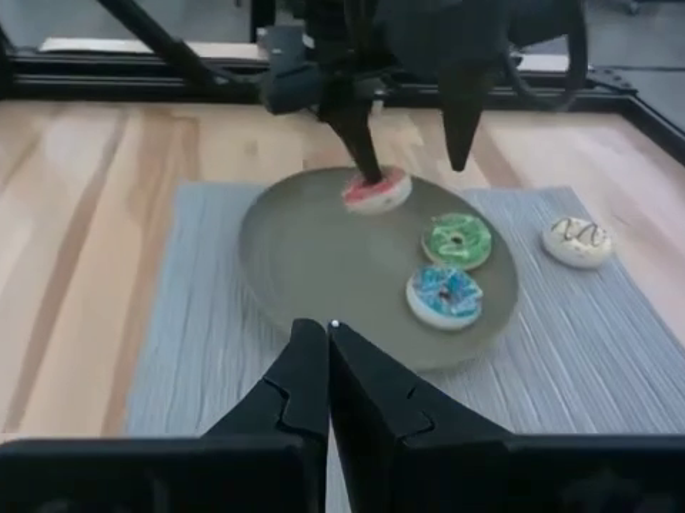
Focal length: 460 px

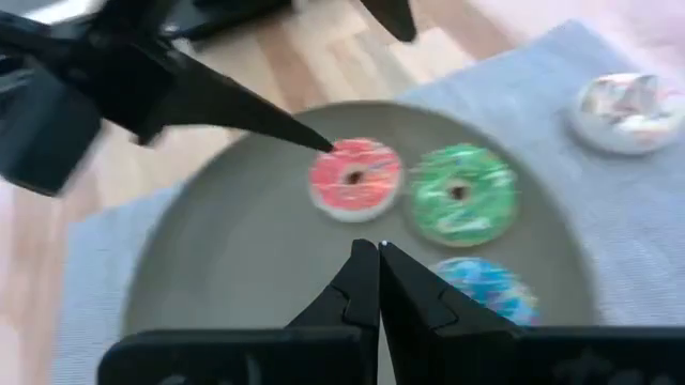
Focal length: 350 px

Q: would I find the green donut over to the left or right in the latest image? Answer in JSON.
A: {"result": "right"}
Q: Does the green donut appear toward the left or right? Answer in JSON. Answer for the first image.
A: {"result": "right"}
